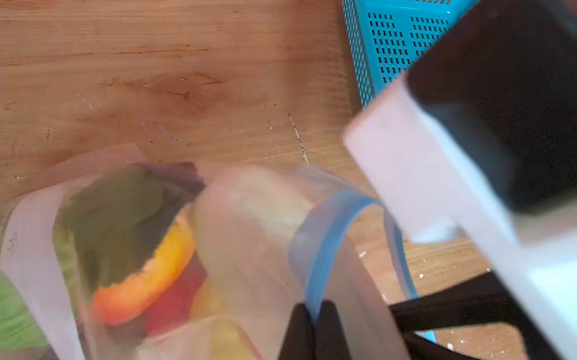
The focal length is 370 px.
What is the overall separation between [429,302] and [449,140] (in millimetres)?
99

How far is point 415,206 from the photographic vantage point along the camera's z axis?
0.222ft

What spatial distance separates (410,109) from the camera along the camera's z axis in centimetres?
5.9

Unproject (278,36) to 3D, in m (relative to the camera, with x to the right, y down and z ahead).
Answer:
(-0.013, -0.181, 0.471)

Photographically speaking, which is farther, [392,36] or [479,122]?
[392,36]

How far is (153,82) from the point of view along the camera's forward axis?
416 mm

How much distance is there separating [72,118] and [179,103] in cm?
10.4

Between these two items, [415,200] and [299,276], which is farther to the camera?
[299,276]

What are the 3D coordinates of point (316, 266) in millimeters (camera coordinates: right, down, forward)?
(8, 21, 106)

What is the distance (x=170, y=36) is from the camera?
1.440ft

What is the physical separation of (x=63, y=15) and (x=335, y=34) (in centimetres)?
33.4

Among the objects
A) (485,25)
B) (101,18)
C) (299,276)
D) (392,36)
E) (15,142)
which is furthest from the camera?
(392,36)

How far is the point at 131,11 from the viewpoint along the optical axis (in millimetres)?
437

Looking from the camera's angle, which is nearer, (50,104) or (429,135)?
(429,135)

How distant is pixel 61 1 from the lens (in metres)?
0.42

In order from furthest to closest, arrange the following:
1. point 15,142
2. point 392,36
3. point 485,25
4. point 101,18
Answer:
point 392,36
point 101,18
point 15,142
point 485,25

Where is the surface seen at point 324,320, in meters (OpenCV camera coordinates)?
(0.009, 0.029, 0.090)

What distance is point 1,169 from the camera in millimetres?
362

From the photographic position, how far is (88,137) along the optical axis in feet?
1.26

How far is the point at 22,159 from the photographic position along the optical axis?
368 mm

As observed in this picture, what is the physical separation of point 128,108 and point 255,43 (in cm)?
16.9

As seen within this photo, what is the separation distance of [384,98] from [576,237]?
0.03m

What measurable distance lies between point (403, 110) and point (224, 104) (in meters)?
0.39
